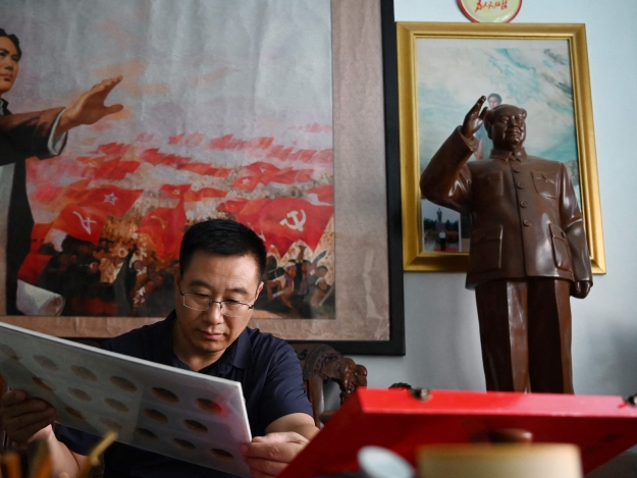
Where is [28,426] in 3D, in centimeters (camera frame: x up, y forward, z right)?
(-30, 100, -46)

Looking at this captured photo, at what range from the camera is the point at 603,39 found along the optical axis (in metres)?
2.36

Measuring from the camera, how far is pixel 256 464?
0.87 metres

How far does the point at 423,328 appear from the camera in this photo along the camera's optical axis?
6.78ft

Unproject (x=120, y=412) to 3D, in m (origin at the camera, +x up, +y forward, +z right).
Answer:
(-0.25, 0.91, -0.28)

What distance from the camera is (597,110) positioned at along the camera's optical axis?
7.55ft

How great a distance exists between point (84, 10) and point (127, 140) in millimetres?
496

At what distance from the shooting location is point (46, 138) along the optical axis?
80.8 inches

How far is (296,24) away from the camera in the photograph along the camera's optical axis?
2230mm

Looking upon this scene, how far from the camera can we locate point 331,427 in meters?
0.49

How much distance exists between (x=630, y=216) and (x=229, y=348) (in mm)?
1471

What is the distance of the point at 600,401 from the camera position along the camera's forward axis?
1.69 ft

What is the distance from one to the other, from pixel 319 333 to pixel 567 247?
2.39 ft

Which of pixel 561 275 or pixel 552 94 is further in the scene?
pixel 552 94

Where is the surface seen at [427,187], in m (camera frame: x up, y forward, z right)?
(0.14, 1.89, 0.30)

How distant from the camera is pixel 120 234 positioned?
1.99 m

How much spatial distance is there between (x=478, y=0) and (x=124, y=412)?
6.34ft

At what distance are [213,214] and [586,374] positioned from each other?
1.24 m

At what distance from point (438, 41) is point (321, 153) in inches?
22.2
